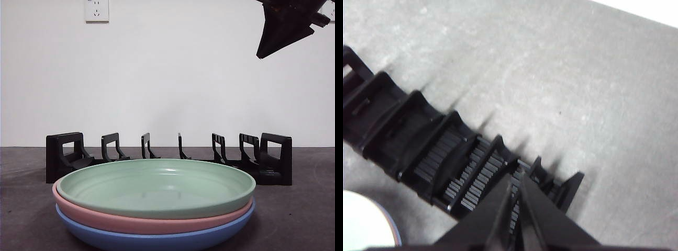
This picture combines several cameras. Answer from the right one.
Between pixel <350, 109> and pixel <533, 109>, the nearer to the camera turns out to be pixel <350, 109>.
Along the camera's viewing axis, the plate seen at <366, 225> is 0.31 metres out.
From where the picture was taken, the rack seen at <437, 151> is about 0.33 metres away.
